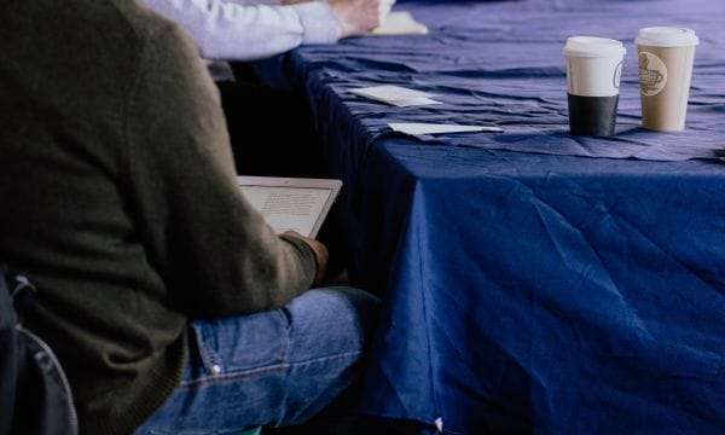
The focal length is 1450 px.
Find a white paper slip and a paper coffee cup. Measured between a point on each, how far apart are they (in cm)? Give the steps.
White paper slip: at (439, 128), depth ≈ 215.4 cm
Paper coffee cup: at (665, 75), depth ≈ 210.0 cm
Difference across the image ≈ 33.2 cm
Depth difference = 215.4 - 210.0 = 5.4 cm
Total distance = √(difference across the image² + depth difference²) = √(33.2² + 5.4²) = 33.6 cm
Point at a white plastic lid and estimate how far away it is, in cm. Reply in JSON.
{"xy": [666, 38], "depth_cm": 207.2}
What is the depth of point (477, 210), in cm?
192.8
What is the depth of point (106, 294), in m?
1.818
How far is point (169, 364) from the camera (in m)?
1.913
